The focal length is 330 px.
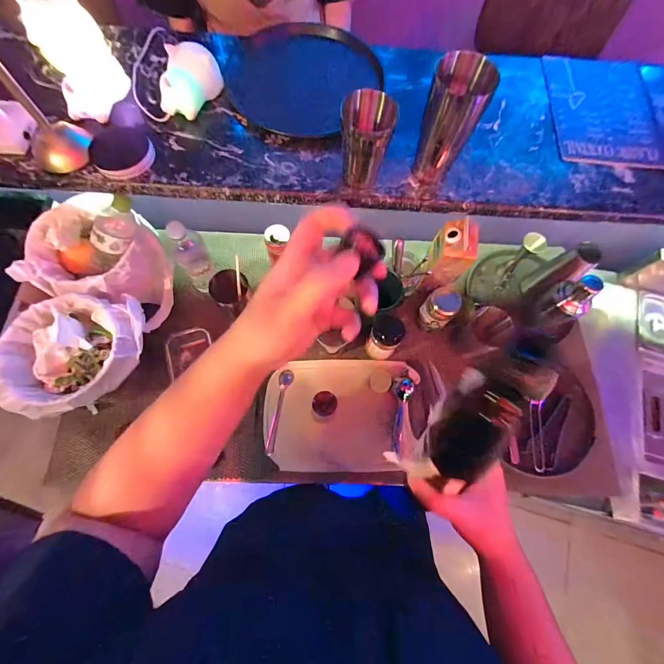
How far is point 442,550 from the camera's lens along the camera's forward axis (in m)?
0.74

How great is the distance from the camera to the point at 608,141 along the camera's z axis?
67.7 cm

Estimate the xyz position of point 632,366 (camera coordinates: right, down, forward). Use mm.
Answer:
(766, 88, 845)

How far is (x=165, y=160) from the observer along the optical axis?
0.61m

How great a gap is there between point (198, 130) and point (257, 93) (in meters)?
0.15

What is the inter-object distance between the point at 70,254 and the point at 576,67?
1.17 m

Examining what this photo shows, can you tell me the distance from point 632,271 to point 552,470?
0.59 meters

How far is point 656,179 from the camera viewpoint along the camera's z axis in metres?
0.64

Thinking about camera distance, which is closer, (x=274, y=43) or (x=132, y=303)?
(x=132, y=303)

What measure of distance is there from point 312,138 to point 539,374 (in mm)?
675

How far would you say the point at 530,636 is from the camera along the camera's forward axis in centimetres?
34.5

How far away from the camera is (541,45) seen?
105.6cm

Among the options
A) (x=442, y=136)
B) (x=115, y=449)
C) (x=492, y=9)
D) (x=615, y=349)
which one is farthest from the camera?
(x=492, y=9)

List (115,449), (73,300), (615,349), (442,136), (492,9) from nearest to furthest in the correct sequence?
1. (115,449)
2. (442,136)
3. (73,300)
4. (615,349)
5. (492,9)

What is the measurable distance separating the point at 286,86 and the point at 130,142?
13.18 inches

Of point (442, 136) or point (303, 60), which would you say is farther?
point (303, 60)

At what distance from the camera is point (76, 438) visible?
0.72 m

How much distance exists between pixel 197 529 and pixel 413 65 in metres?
1.00

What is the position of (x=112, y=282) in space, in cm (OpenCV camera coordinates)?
(-42.9, -9.7, 64.7)

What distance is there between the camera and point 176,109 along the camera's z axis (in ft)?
2.06

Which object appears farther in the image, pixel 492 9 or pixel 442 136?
pixel 492 9

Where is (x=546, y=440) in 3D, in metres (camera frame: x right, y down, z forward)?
(0.463, 0.235, 0.717)

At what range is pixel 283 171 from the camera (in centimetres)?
61.6
